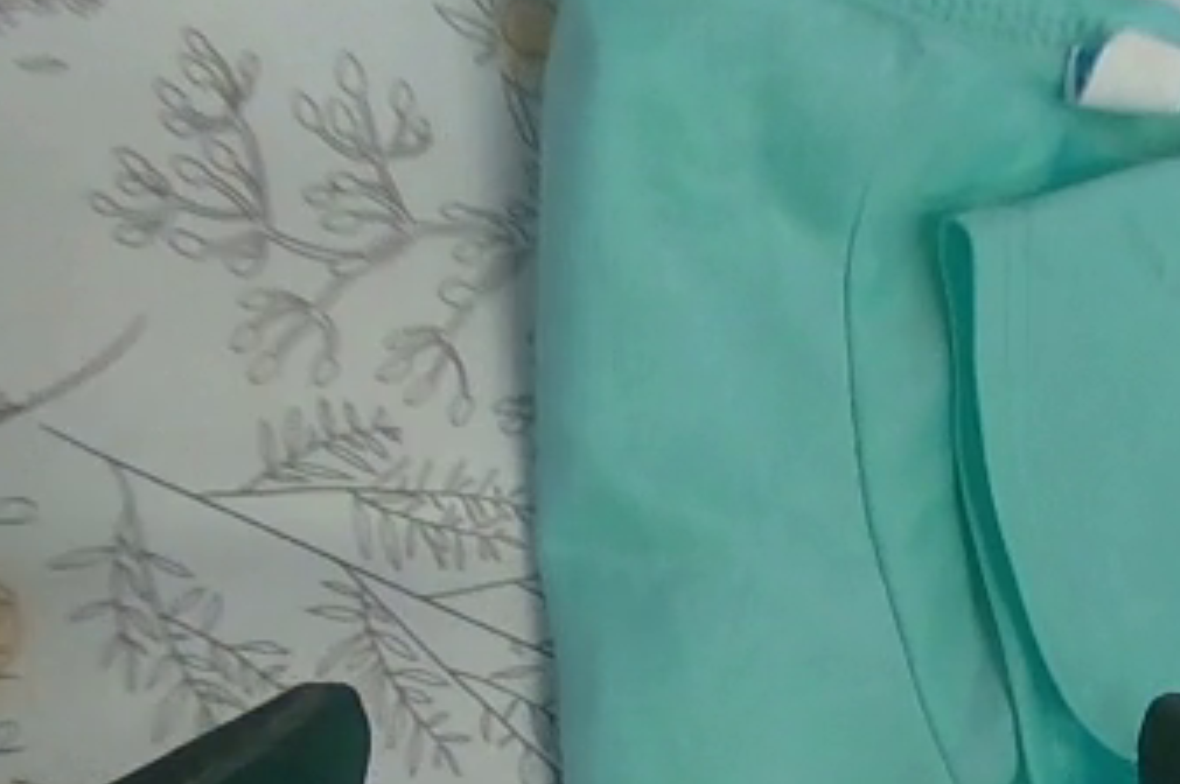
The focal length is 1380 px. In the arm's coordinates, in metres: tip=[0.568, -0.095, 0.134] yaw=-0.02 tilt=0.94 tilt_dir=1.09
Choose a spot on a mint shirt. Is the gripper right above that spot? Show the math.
Mint shirt: pixel (985, 414)
Going straight down, the gripper lands at: (435, 622)
Error right in the picture: about 0.106 m
Error up in the picture: about 0.036 m
Picture right, in the arm's axes = (cos(yaw), sin(yaw)) = (cos(-0.02), sin(-0.02)) = (1.000, -0.020)
Picture up, in the arm's axes = (-sin(yaw), cos(yaw)) = (0.020, 1.000)
Move = error right * picture right + error up * picture up = 0.106 * (1.000, -0.020) + 0.036 * (0.020, 1.000) = (0.107, 0.034) m
Target = tip + move = (0.568, -0.095) + (0.107, 0.034) = (0.675, -0.061) m
Distance to move = sqrt(0.107^2 + 0.034^2) = 0.112 m
Lined up (within 0.02 m)? 0.112 >= 0.02, so no
